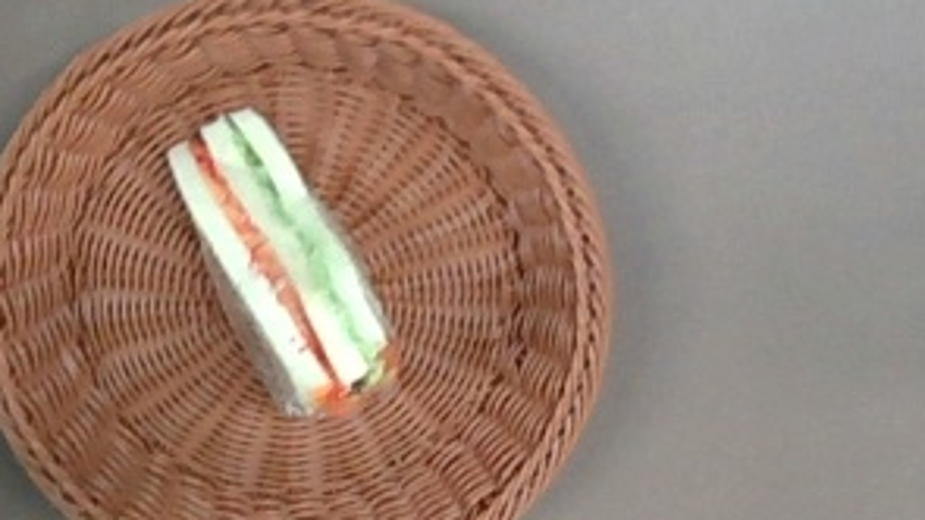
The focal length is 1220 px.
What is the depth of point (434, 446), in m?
0.613
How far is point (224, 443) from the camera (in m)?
0.618
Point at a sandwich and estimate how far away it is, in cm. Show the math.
Position in the image: (286, 267)
Endpoints: (224, 293), (339, 235)
Apparent size = sqrt((339 - 224)^2 + (293 - 235)^2) = 129 px
Physical size: about 5.5 cm
Depth = focal length * physical size / apparent size = 1220 * 5.5 / 129 = 52.0 cm
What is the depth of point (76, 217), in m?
0.585
